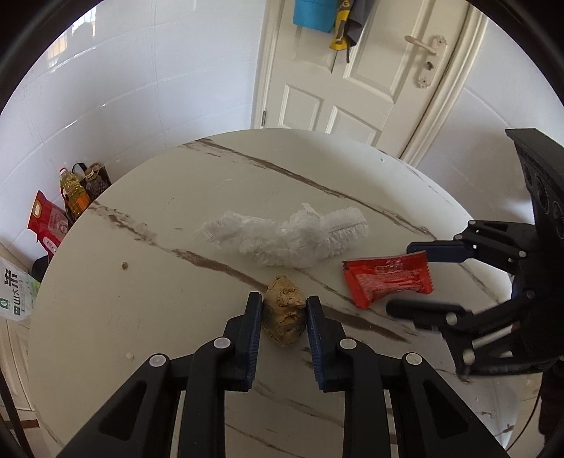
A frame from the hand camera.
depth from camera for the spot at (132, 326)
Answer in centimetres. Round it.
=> 11
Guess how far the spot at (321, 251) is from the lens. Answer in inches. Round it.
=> 6
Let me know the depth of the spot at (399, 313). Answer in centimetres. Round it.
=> 13
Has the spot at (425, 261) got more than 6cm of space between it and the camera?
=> yes
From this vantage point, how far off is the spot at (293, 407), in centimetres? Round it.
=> 10
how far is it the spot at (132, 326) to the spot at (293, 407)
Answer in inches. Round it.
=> 4
